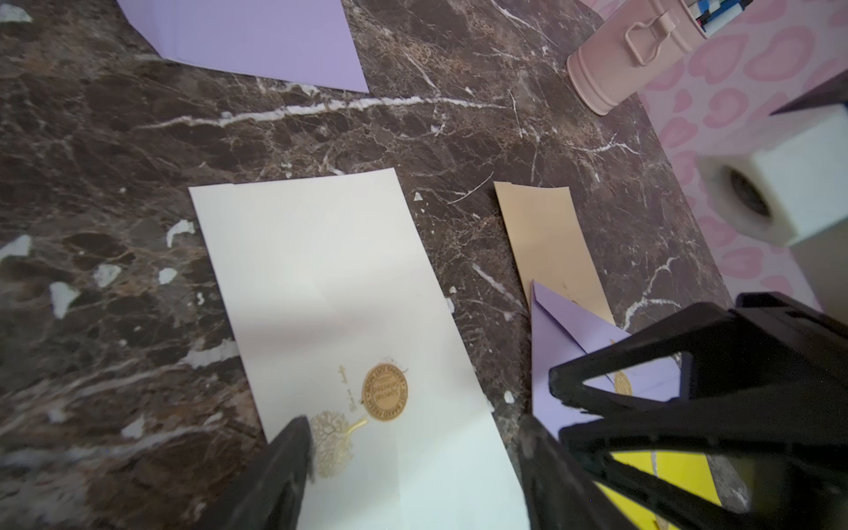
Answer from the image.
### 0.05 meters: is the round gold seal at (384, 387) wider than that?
nope

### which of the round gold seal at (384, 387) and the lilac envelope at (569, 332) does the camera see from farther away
The lilac envelope, I'd say.

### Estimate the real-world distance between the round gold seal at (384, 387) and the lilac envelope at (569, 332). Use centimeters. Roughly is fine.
Around 15 centimeters, point to point.

